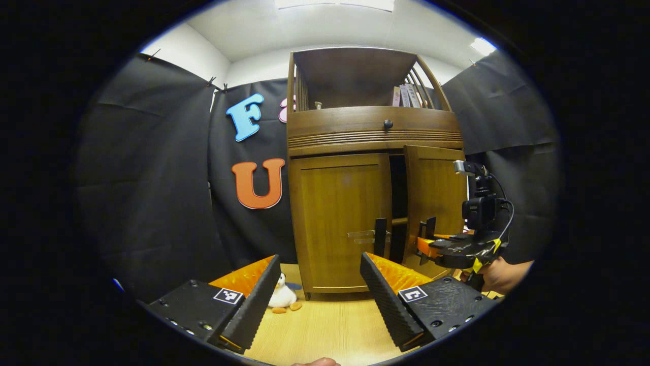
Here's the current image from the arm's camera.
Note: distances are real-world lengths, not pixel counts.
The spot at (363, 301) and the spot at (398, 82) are 120.0 centimeters apart.
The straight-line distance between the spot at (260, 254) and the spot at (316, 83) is 115.4 centimeters.
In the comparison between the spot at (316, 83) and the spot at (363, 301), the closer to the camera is the spot at (363, 301).
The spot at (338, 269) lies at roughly 44.3 centimeters from the camera.
